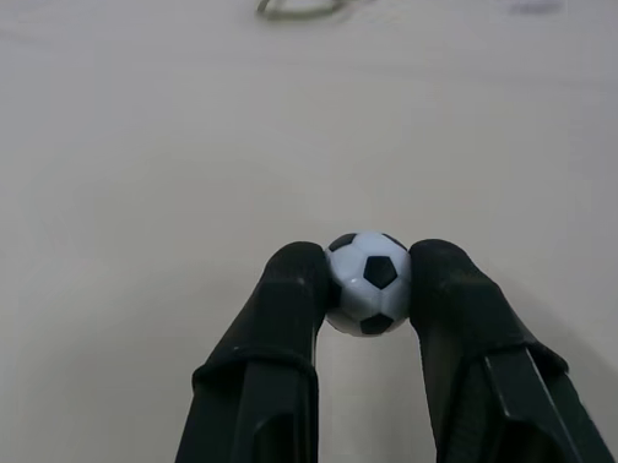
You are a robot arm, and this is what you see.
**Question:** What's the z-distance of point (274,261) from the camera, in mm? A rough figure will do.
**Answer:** 84

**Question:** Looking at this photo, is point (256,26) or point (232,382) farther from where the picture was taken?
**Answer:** point (256,26)

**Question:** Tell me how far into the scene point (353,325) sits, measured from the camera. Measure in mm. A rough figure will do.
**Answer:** 90

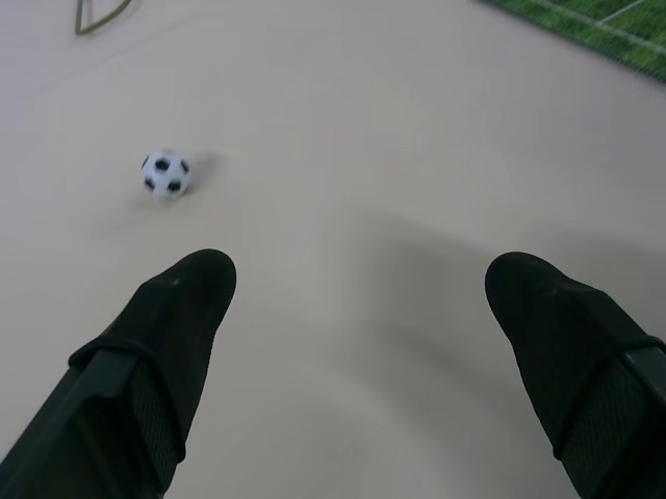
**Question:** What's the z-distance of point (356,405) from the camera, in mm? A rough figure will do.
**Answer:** 103

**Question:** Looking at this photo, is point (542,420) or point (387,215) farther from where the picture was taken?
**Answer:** point (387,215)

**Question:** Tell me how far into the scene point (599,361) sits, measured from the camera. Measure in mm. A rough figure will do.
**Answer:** 64

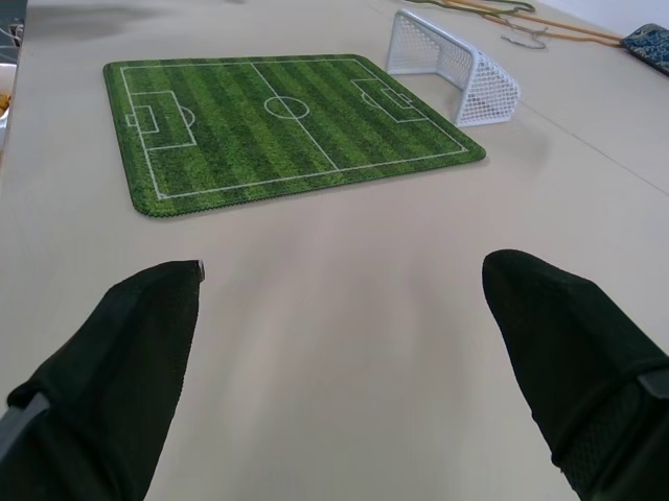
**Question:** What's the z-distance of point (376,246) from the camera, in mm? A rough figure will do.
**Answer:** 207

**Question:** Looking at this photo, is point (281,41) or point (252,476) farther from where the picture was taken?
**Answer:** point (281,41)

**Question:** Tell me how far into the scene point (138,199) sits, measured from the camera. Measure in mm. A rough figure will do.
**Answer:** 208

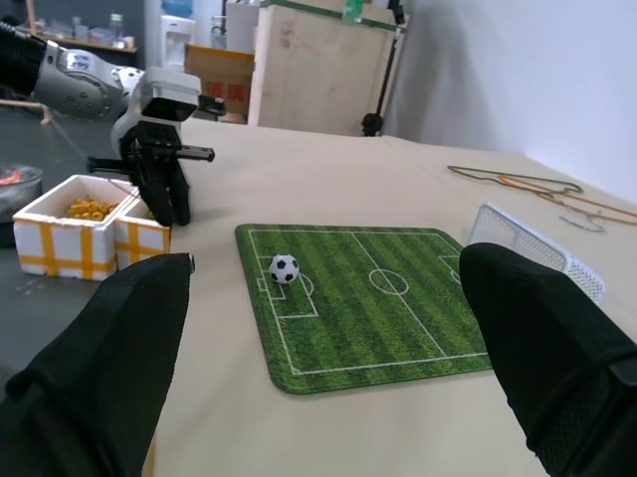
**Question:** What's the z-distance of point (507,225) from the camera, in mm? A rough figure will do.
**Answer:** 369

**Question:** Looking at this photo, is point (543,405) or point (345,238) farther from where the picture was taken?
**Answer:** point (345,238)

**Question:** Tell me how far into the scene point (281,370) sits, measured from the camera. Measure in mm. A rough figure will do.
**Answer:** 223

